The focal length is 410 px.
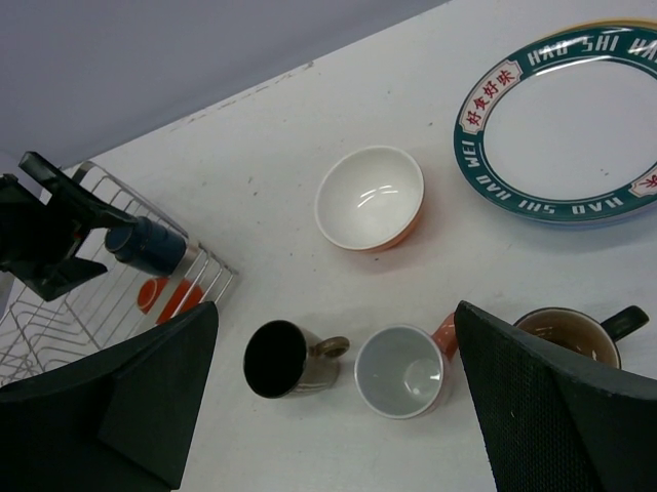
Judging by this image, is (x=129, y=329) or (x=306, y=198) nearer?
(x=306, y=198)

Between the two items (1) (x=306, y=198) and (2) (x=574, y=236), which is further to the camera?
(1) (x=306, y=198)

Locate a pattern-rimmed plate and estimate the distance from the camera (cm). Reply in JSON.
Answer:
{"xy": [575, 133], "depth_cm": 35.6}

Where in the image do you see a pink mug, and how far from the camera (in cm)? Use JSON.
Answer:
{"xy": [406, 369], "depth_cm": 35.0}

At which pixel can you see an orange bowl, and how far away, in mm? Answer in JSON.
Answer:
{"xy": [370, 197], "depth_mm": 446}

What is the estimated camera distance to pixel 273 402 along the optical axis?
429 millimetres

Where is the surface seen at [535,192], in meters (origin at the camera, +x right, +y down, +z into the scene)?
(0.173, -0.053, 0.349)

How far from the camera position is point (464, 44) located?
48.6 centimetres

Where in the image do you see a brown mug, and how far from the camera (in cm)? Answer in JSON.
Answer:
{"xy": [571, 333], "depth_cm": 28.0}

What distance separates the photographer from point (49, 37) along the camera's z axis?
591 millimetres

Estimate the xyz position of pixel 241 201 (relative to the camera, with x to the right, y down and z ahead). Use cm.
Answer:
(-13.2, -7.1, 56.0)

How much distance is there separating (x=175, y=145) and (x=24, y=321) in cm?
41.2

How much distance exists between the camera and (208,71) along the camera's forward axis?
0.652 meters

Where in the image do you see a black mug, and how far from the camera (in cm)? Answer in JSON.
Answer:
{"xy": [286, 358], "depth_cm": 40.0}

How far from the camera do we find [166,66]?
2.107 feet

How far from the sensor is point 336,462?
1.236 ft

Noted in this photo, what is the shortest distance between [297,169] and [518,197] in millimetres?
289

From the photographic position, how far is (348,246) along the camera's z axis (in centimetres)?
39.1

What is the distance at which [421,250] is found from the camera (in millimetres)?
416

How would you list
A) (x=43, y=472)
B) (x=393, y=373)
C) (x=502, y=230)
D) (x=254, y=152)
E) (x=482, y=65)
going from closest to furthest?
(x=43, y=472) < (x=393, y=373) < (x=502, y=230) < (x=482, y=65) < (x=254, y=152)

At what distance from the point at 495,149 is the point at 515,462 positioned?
0.339m

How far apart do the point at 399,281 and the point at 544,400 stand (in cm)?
33.1
